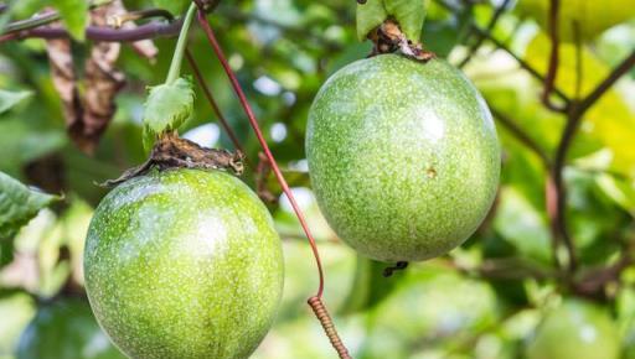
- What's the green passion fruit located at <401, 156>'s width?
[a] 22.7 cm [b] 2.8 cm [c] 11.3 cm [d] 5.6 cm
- [d] 5.6 cm
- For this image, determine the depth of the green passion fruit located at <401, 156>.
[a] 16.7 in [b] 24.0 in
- [a] 16.7 in
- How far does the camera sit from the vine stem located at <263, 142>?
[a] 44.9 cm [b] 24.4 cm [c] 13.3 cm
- [a] 44.9 cm
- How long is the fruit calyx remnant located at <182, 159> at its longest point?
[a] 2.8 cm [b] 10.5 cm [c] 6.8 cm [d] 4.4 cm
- [d] 4.4 cm
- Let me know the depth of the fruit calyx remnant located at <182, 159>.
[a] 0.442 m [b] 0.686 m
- [a] 0.442 m
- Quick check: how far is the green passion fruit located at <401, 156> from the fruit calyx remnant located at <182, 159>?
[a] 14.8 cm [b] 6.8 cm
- [b] 6.8 cm
